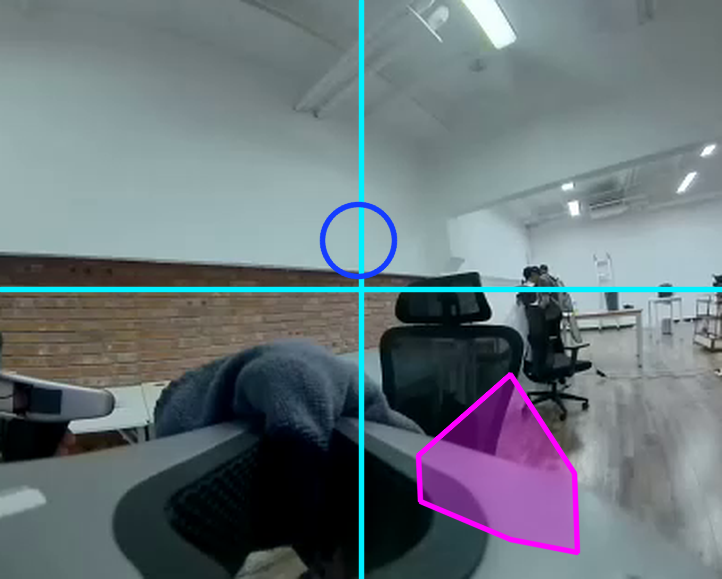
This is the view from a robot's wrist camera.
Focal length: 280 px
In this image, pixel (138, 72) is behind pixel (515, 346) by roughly 0.4 m.
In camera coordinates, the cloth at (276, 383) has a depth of 0.1 m.
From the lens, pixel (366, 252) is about 2.4 m away.
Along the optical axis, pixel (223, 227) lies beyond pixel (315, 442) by 1.4 m.
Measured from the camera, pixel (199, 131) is 1.5 m away.
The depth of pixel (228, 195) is 1.6 m.
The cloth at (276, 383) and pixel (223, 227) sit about 1.7 m from each other.
